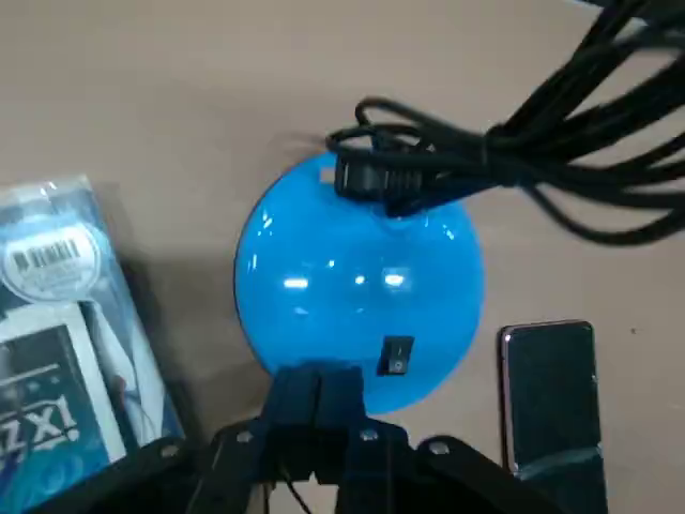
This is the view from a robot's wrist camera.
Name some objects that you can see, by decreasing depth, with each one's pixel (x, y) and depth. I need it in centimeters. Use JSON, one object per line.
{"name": "black smartphone", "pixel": [550, 409], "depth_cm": 25.7}
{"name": "blue round plastic dome", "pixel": [321, 276], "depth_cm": 20.3}
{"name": "blue plastic package", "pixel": [82, 388], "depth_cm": 16.3}
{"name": "black coiled cable", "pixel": [424, 161], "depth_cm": 14.5}

